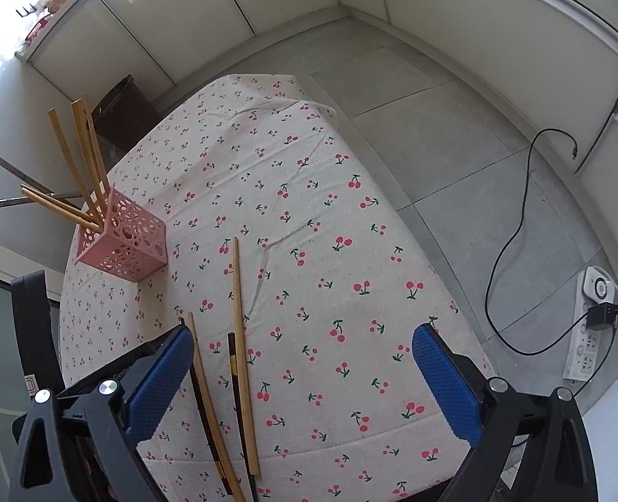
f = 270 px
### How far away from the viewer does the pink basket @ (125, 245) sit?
24.6 centimeters

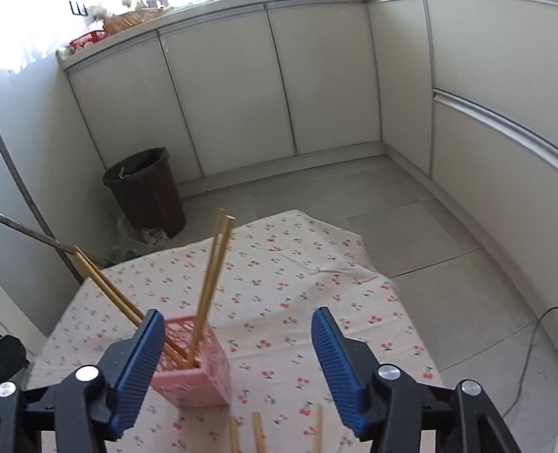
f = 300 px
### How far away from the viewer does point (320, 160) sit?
127.3 centimeters

